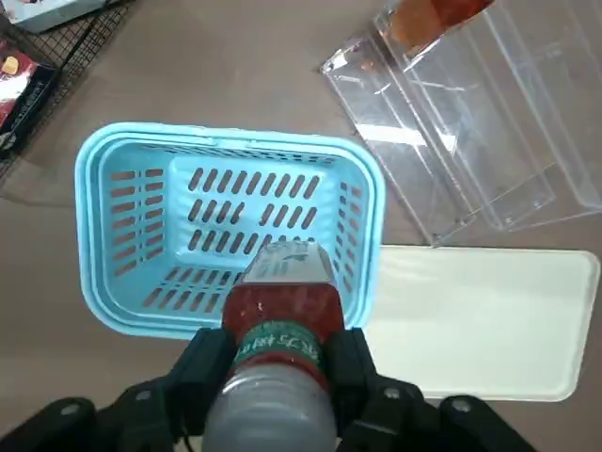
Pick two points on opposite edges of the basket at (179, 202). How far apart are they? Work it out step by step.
Real size ≈ 32.0 cm
Edges: (78, 225), (379, 245)
Size in the image = √((379 - 78)² + (245 - 225)²) = 302 px
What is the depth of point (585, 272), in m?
0.577
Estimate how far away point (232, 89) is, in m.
0.527
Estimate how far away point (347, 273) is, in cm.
45.6
